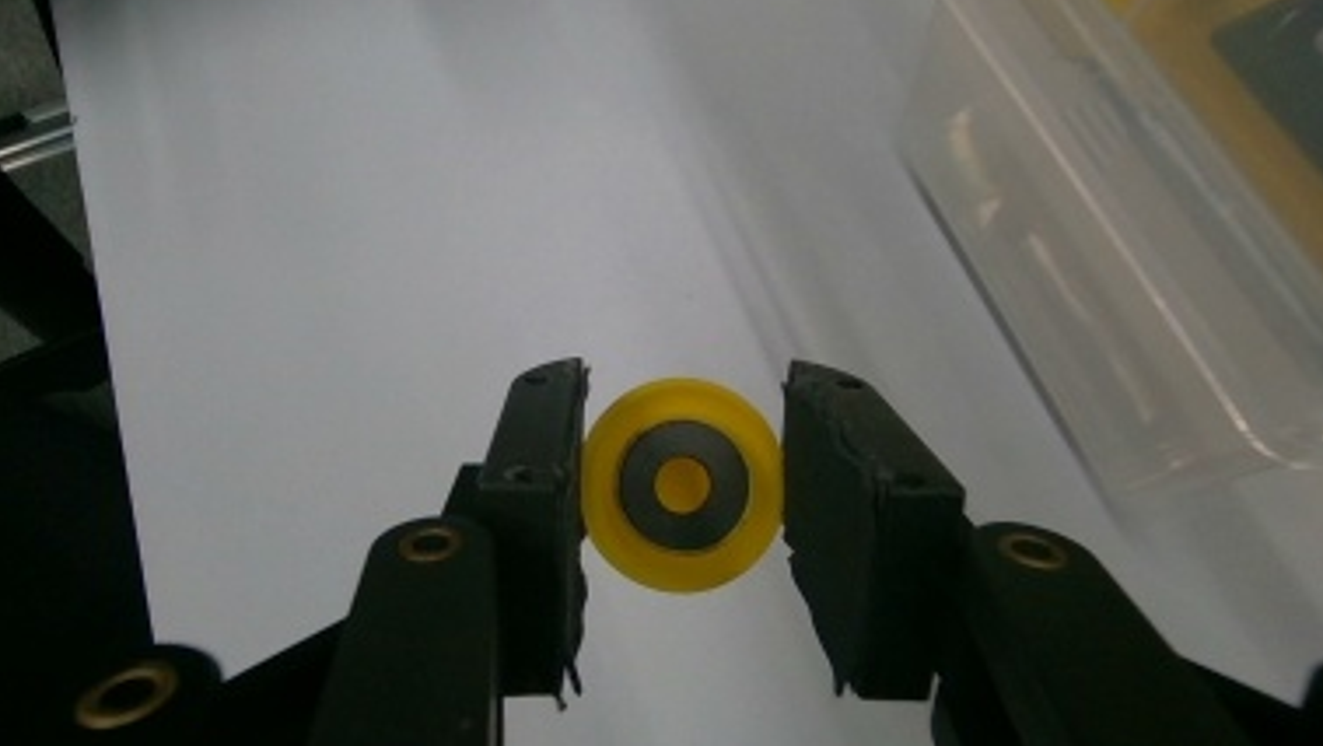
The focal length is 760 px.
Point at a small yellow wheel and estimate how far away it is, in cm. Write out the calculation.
Pixel: (684, 460)
Edge pixels: (682, 380), (682, 590)
Size in the image = 590 - 380 = 210 px
Real size ~ 2.4 cm
Depth = focal length * real size / size in the image = 760 * 2.4 / 210 = 8.7 cm
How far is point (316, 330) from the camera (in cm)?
23.3
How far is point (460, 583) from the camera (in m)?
0.06
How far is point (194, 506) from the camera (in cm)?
21.9
